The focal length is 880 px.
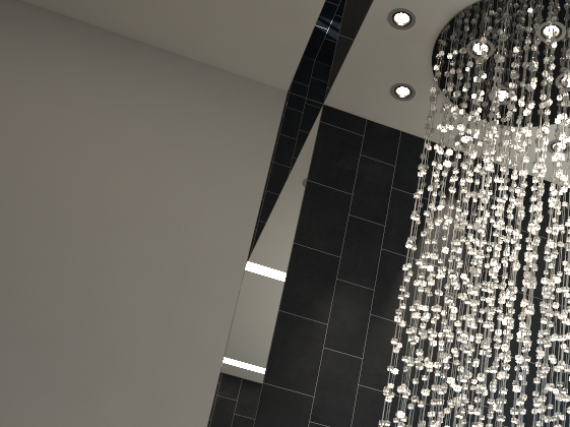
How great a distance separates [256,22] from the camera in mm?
6539

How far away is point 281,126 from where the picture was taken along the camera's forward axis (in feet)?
22.6

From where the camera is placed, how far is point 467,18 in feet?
20.0

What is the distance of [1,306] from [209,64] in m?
2.52

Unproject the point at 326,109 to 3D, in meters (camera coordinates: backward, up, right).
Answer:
(-7.09, 0.80, 0.33)

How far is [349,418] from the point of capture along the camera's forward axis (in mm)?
5852

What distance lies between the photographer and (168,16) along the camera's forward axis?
21.9ft

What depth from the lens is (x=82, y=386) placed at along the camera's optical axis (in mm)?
5504

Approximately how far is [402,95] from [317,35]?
2.74 ft

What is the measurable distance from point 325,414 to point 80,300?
70.8 inches

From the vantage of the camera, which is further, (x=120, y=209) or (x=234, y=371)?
(x=120, y=209)

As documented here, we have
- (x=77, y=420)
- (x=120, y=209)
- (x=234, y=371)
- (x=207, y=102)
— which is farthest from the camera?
(x=207, y=102)

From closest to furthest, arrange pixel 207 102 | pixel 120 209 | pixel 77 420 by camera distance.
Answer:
1. pixel 77 420
2. pixel 120 209
3. pixel 207 102

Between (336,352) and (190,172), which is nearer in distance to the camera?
(336,352)

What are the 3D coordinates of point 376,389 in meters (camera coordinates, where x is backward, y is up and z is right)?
(-6.01, -1.23, 0.64)

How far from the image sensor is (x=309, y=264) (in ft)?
20.9

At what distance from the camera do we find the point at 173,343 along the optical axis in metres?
5.80

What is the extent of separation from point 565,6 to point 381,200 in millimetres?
1870

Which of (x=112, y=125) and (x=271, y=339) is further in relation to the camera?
(x=112, y=125)

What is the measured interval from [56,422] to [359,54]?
335cm

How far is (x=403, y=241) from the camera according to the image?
667 cm

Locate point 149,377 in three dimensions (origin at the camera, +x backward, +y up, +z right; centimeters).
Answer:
(-564, -107, -88)

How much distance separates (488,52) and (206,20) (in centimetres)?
201
